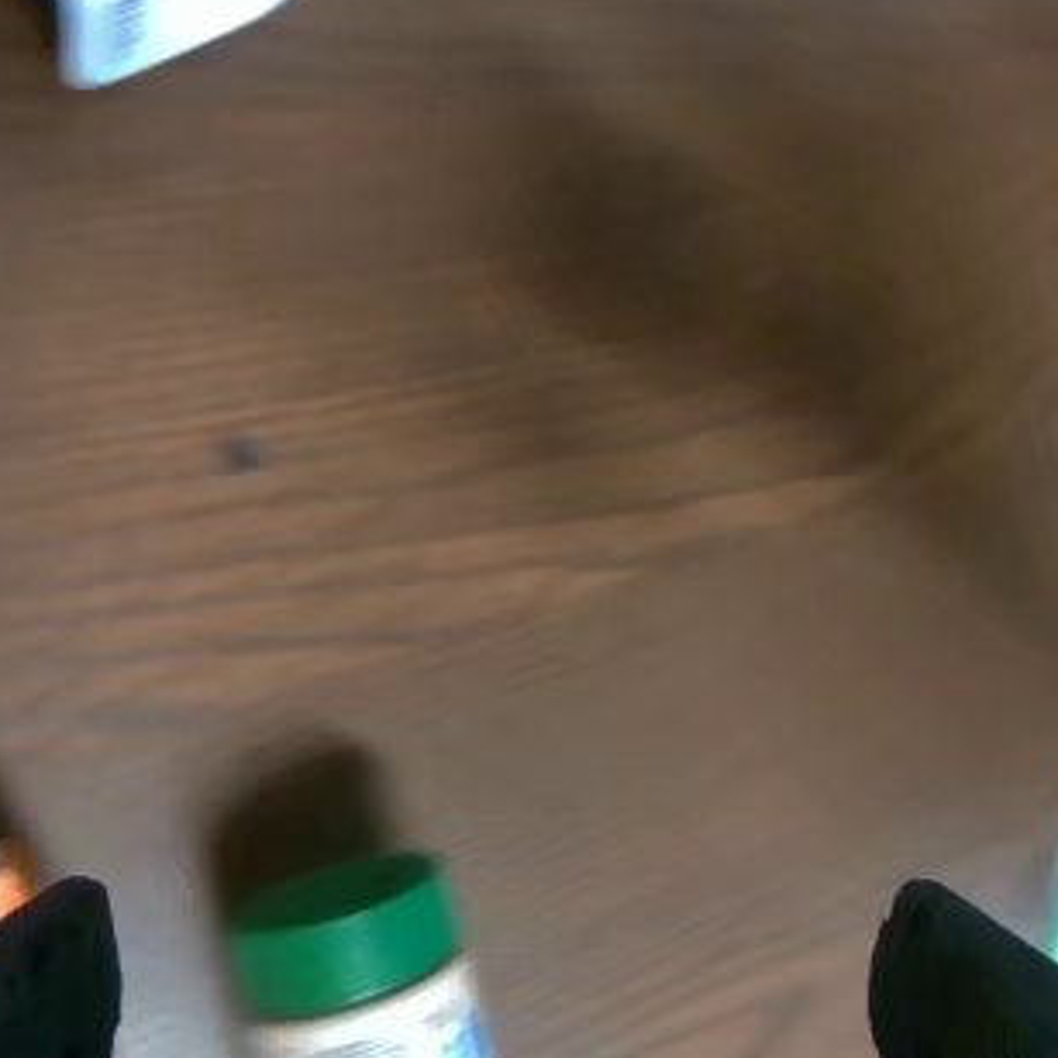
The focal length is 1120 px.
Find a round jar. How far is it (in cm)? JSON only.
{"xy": [353, 977], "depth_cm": 29.9}
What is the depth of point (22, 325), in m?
0.336
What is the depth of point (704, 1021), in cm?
42.5
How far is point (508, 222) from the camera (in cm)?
41.9
